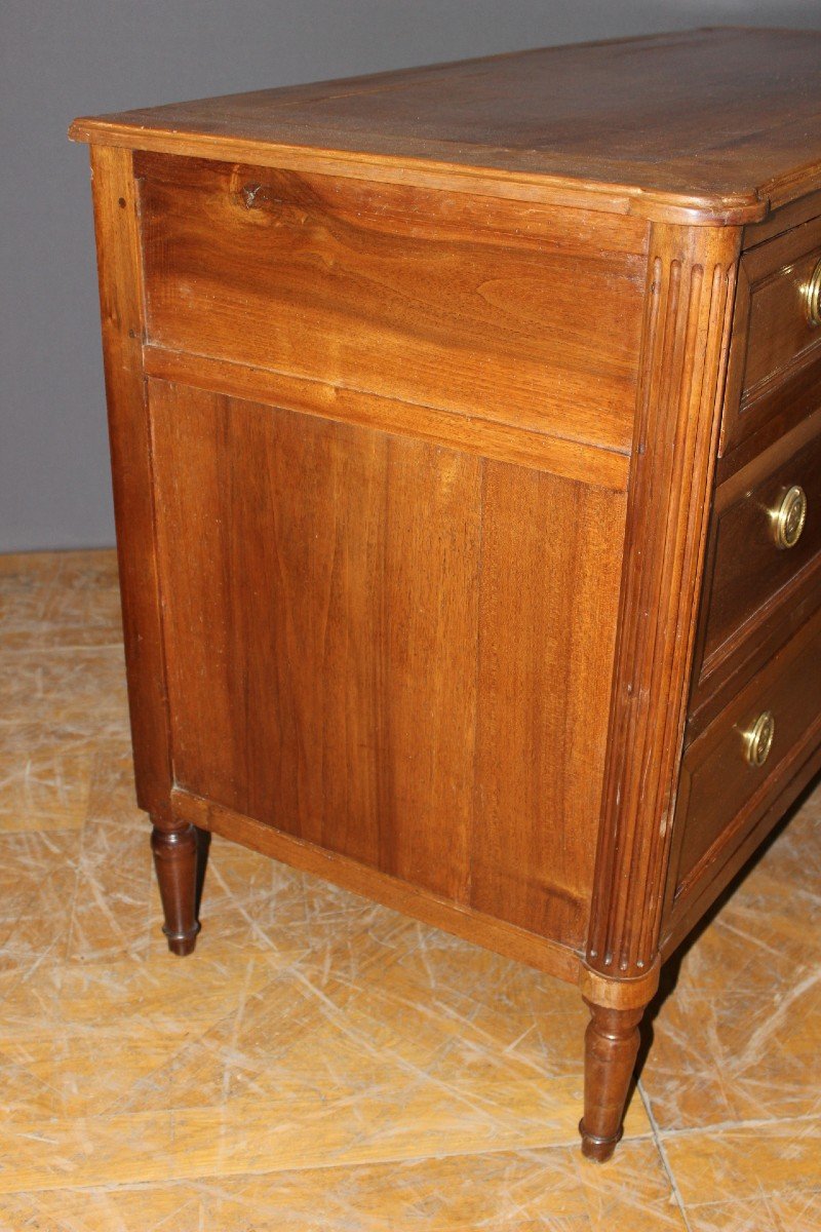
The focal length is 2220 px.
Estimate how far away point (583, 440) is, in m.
1.852
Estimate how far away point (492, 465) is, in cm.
191.5
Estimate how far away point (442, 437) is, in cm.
193.0
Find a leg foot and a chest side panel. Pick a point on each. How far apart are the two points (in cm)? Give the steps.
Leg foot: pixel (607, 1077), depth ≈ 208.4 cm
Chest side panel: pixel (390, 646), depth ≈ 205.8 cm
Offset across the image ≈ 45.4 cm
Depth offset = 208.4 - 205.8 = 2.6 cm
Total distance = √(offset across the image² + depth offset²) = √(45.4² + 2.6²) = 45.5 cm
